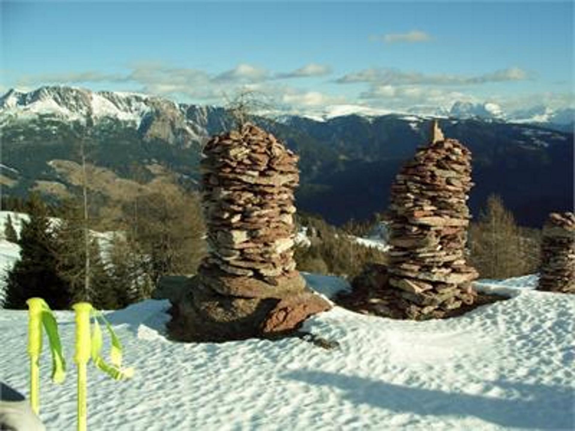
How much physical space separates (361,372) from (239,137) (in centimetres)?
816

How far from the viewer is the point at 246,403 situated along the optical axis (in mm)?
13367

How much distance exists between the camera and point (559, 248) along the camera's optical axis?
27469mm

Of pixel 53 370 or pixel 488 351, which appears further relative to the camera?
pixel 488 351

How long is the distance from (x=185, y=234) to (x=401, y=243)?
27.9 metres

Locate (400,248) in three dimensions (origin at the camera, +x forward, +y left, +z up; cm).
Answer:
(2091, -352, -102)

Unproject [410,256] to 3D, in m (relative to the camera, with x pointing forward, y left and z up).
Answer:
(20.77, -3.81, -1.26)

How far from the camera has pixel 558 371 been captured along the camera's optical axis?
1499 cm

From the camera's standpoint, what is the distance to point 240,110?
20.8 m

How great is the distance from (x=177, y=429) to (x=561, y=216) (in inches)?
813

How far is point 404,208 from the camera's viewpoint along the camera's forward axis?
20.9m

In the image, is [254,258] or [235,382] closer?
[235,382]

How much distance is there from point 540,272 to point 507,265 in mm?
28367

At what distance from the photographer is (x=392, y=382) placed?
14.6 metres

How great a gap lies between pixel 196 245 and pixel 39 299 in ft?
138

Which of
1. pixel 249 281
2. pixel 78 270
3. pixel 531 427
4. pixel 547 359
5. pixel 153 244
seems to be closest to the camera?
pixel 531 427

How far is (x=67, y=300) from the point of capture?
38.3 meters

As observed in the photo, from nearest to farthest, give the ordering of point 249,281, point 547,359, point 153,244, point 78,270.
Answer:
point 547,359 < point 249,281 < point 78,270 < point 153,244

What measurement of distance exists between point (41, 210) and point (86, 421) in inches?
1133

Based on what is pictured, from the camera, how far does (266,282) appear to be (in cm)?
1927

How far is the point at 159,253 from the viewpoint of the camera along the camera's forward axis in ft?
152

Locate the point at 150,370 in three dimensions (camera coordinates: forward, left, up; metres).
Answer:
(15.44, 3.16, -3.58)

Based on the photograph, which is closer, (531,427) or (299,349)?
(531,427)
